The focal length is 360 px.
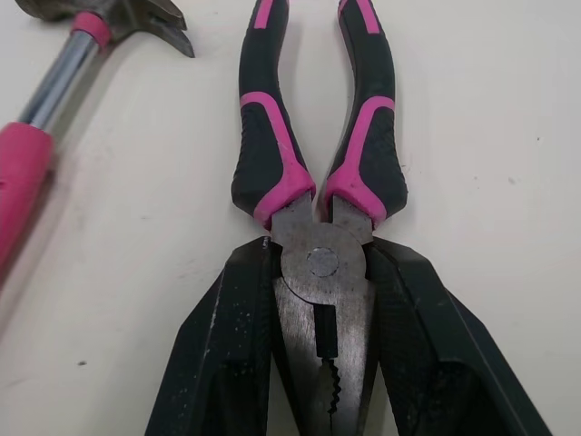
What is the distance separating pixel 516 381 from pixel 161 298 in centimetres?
8.2

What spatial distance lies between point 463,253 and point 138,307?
0.09 metres

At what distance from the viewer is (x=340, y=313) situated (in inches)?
3.15

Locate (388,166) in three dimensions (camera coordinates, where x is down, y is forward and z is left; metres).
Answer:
(-0.015, 0.097, -0.027)

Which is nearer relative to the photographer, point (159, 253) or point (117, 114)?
point (159, 253)

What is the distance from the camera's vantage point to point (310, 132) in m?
0.12

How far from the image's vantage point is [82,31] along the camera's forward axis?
0.410ft

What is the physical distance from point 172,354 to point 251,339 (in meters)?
0.01

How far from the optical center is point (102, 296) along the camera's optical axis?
96mm

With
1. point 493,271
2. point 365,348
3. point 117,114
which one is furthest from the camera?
point 117,114

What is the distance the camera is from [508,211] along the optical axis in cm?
10.8

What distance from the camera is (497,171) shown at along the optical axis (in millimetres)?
114

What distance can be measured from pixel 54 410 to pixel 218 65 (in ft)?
0.39

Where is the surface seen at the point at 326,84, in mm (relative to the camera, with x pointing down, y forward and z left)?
(-50, 129, -13)

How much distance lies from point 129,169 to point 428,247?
0.313 feet

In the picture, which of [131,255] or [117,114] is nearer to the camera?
[131,255]

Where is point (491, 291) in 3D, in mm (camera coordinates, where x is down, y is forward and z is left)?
(20, 98, -56)

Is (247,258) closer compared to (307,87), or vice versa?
(247,258)

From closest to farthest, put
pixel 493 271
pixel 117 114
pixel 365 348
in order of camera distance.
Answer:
pixel 365 348, pixel 493 271, pixel 117 114

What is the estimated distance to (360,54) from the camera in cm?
11.6

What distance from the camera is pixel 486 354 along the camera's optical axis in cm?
5.9

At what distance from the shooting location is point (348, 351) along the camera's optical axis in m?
0.08

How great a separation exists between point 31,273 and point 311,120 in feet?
0.32
